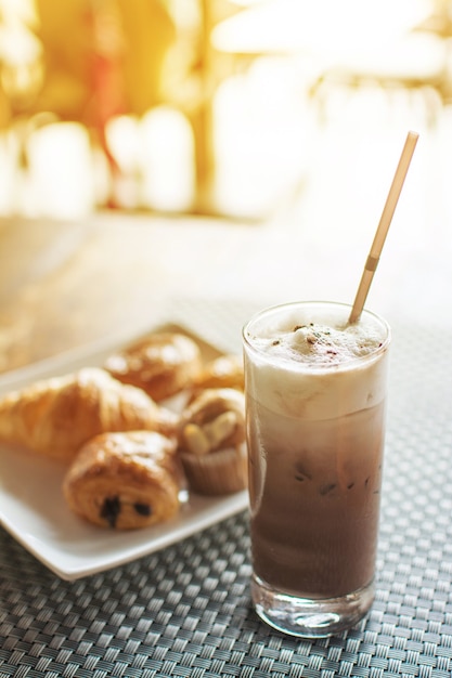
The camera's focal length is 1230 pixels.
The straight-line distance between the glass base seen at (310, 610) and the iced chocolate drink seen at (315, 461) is 0.080m.
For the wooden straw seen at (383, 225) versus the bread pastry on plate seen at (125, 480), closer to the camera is the wooden straw.
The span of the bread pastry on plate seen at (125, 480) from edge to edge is 0.066m.
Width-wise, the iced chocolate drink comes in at 0.062m.
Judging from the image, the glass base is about 0.055m long.
